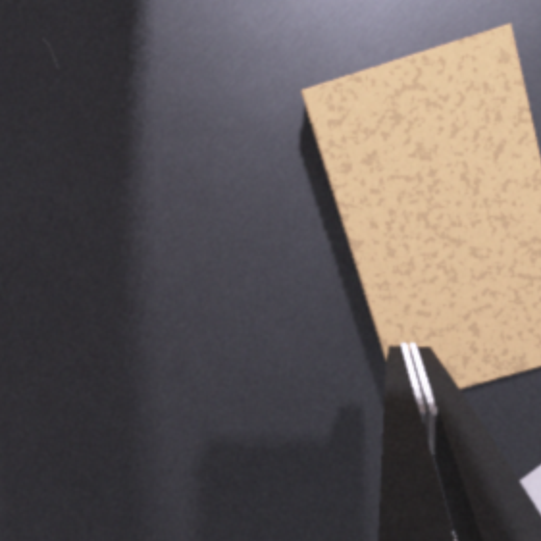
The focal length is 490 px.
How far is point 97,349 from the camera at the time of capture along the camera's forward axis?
0.299 metres

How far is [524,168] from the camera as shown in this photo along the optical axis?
194mm

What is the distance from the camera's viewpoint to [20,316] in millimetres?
298

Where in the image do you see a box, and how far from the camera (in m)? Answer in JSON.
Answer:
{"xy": [449, 206], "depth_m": 0.204}

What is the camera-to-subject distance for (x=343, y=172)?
0.206 metres

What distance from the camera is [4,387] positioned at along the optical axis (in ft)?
1.030
